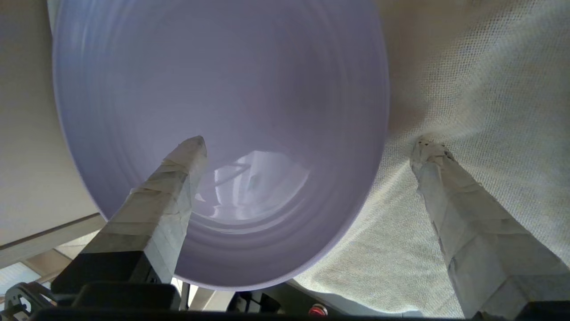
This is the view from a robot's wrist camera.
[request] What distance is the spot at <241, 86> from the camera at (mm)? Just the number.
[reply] 143
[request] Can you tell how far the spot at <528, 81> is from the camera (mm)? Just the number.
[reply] 88
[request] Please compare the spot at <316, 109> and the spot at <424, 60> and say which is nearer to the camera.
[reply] spot at <424, 60>
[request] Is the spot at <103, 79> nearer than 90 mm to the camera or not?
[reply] nope
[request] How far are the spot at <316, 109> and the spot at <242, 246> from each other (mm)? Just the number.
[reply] 87
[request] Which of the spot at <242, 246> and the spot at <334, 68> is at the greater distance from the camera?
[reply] spot at <242, 246>
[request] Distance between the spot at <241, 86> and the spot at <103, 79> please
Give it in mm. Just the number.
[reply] 96
